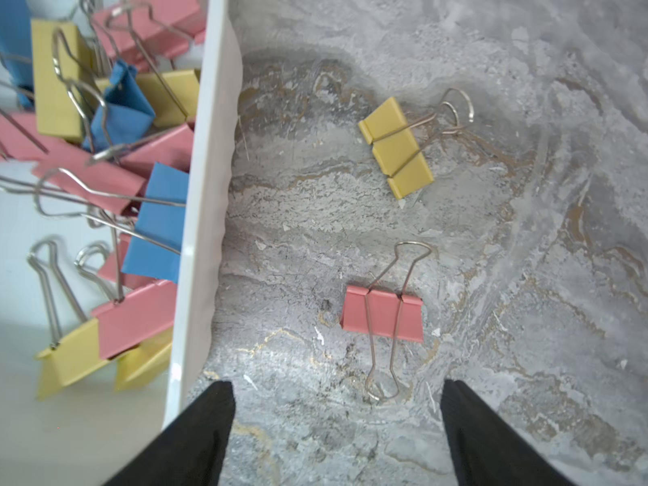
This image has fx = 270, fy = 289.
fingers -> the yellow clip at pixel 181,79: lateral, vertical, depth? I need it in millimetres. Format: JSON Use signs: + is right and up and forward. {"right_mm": -85, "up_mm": 94, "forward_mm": 100}
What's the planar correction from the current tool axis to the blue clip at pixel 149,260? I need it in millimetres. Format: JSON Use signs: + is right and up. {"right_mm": -93, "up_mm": 21}
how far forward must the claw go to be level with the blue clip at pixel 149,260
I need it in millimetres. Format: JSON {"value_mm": 50}
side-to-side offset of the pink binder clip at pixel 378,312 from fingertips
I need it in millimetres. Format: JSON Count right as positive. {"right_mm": 23}
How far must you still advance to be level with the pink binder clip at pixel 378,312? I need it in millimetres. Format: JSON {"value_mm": 72}
